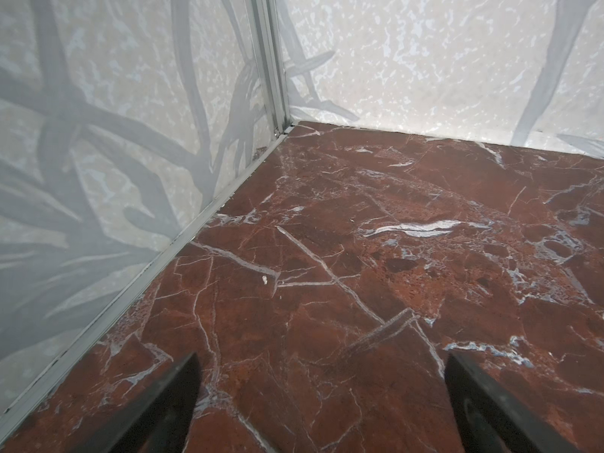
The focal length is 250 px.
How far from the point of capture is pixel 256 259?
0.809 ft

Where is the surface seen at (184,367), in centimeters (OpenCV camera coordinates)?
(-3.8, 4.3, 8.6)

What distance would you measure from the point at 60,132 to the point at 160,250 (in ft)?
0.487

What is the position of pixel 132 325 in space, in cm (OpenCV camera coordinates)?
(-13.5, 7.5, 21.7)

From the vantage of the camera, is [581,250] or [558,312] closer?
[558,312]

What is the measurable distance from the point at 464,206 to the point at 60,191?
0.384 metres

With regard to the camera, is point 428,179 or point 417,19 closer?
point 428,179

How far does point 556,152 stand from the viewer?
304 mm

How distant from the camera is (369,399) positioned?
158 millimetres

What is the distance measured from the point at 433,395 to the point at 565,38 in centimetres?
39.7

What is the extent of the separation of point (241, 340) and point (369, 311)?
10.0 centimetres

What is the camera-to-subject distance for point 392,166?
32.4cm

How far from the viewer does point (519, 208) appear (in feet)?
0.813

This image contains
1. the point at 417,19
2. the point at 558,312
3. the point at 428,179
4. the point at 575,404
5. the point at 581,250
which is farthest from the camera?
the point at 417,19

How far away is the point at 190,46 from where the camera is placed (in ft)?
1.036

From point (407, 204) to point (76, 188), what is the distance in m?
0.321

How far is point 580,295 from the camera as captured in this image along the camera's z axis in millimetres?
181

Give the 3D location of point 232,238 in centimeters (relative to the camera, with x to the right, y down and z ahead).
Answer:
(-7.0, 1.1, 26.9)

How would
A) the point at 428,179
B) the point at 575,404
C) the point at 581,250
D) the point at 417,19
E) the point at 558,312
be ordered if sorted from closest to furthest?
the point at 575,404 → the point at 558,312 → the point at 581,250 → the point at 428,179 → the point at 417,19

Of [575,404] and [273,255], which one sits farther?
[273,255]

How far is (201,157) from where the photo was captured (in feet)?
1.196

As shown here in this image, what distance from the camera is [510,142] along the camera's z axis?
13.96 inches

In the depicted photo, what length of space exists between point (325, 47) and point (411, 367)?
415 mm
